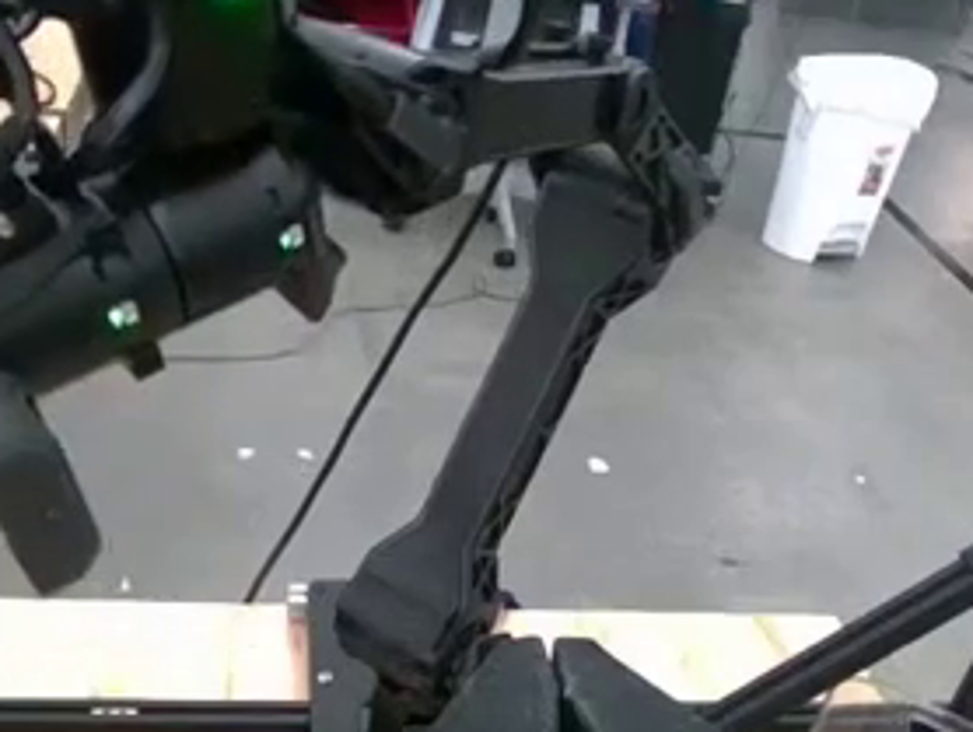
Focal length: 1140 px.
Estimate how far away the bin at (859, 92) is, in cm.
354.6
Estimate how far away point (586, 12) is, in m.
3.19
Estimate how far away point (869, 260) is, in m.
3.89
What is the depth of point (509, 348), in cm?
60.4
